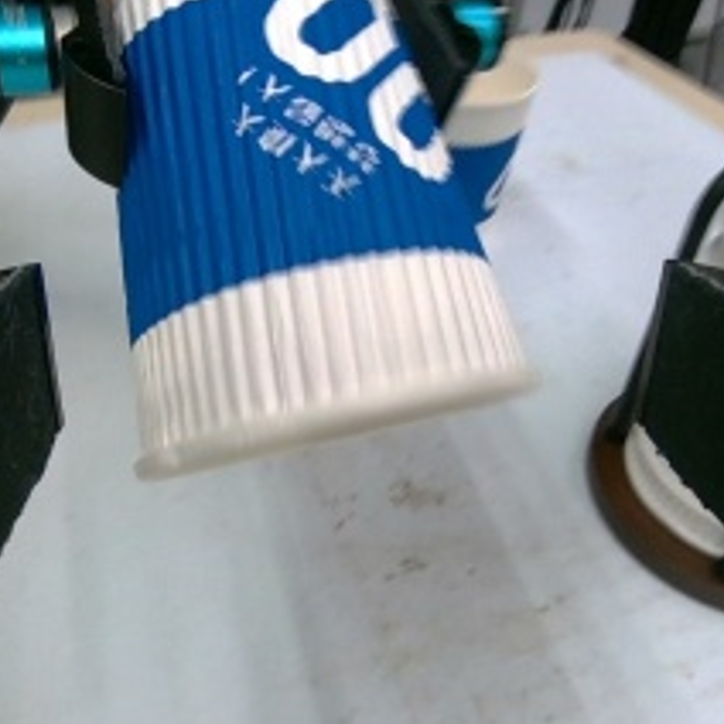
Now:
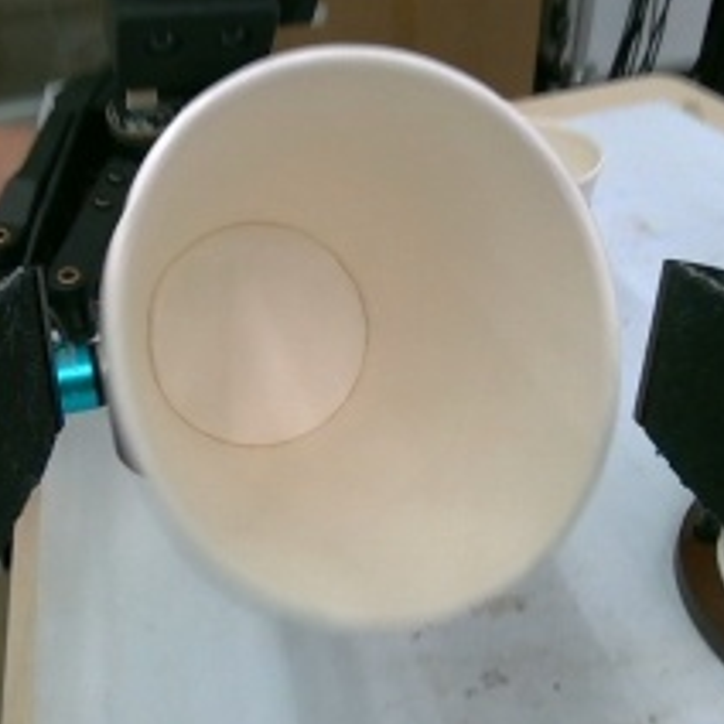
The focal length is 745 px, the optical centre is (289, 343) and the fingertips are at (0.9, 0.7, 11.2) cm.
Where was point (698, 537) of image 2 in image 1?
[609, 439]
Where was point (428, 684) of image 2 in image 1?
[349, 569]
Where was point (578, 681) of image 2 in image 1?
[492, 566]
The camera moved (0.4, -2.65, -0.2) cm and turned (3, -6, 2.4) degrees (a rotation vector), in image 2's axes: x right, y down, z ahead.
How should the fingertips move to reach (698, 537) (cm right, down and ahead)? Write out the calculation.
Match in image 1: (609, 439)
Lens distortion: small
Corrected for the turn = (609, 439) rotated by (-3, 6, -2.4) degrees = (714, 469)
Disparity in y = 469 - 537 = -68 px
Pixels from centre = 469 - 343 = 126 px
Depth = (focal length · move down - pixels from centre · move ahead) / disparity = (745 · (-2.65) - 126 · (-0.2)) / (-68) = (-1974.25 - (-25.2)) / (-68) = -1949.05 / (-68) = 28.7 cm
Right of the camera ≈ 15.9 cm
Down from the camera ≈ 7.6 cm
Offset = (right, down, depth) - fingertips = (15.9, 7.6, 28.7) - (0.9, 0.7, 11.2) = (15.0, 6.9, 17.5) cm
Is that point where the fingertips would close? no
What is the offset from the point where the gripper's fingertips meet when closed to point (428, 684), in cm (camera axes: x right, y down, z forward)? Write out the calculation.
Match in image 1: (349, 569)
Lens distortion: small
Corrected for the turn = (349, 569) rotated by (-3, 6, -2.4) degrees = (441, 612)
Disparity in y = 612 - 684 = -72 px
Pixels from centre = 612 - 343 = 269 px
Depth = (focal length · move down - pixels from centre · move ahead) / disparity = (745 · (-2.65) - 269 · (-0.2)) / (-72) = (-1974.25 - (-53.8)) / (-72) = -1920.45 / (-72) = 26.7 cm
Right of the camera = (x - centre x) · depth / focal length = (428 - 289) · 26.7 / 745 = 5.0 cm
Down from the camera = (y - centre y) · depth / focal length = (684 - 343) · 26.7 / 745 = 12.2 cm
Offset = (right, down, depth) - fingertips = (5.0, 12.2, 26.7) - (0.9, 0.7, 11.2) = (4.1, 11.5, 15.5) cm
Is that point where the fingertips would close? no
